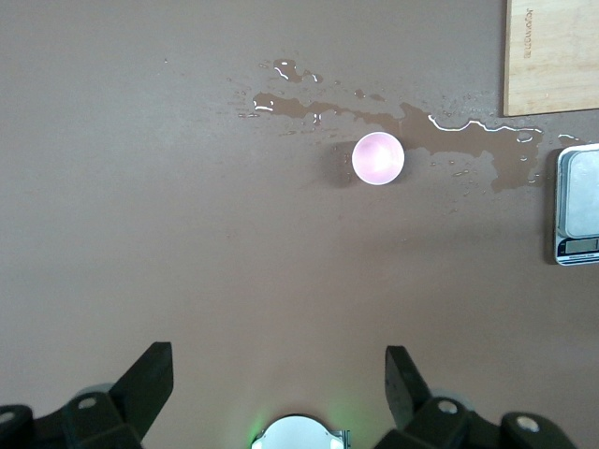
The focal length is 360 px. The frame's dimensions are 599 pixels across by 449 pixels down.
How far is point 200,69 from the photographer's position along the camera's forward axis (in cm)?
59.2

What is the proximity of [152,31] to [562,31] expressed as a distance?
643mm

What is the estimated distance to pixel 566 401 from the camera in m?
0.709

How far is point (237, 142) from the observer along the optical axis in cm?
61.6

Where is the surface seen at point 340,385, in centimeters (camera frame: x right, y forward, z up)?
(7.5, 71.5, -31.1)

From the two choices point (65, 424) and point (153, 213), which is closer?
point (65, 424)

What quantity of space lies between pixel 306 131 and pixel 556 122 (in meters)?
0.413

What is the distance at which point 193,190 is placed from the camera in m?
0.636

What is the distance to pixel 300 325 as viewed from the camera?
68.9cm

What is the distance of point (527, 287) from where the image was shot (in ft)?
2.164

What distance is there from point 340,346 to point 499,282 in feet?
1.039

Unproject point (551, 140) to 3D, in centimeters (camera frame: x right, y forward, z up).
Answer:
(41.6, 60.0, 14.7)

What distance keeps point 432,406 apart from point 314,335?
1.988 ft

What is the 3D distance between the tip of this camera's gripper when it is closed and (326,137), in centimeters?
49.8

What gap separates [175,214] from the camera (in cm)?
64.7

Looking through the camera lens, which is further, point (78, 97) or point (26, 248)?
point (26, 248)

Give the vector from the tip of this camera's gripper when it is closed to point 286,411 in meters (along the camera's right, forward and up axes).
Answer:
(-0.021, 0.567, -0.308)

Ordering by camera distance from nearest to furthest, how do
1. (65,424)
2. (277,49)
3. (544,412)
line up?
(65,424) → (277,49) → (544,412)

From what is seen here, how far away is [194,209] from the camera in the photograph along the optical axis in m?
0.644

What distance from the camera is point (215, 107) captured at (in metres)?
0.604

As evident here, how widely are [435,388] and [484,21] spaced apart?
65.7 cm

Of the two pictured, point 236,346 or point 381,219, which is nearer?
point 381,219

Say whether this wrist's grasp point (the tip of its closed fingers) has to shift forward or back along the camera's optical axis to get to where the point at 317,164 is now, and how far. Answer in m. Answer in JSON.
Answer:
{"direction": "forward", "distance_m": 0.456}

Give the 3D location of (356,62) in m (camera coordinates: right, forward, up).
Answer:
(0.086, 0.582, 0.268)

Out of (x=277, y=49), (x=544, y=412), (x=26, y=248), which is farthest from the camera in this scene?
(x=544, y=412)

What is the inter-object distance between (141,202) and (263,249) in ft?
0.760

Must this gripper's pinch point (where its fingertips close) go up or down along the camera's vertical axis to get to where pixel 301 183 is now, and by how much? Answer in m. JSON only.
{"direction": "up", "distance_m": 0.140}
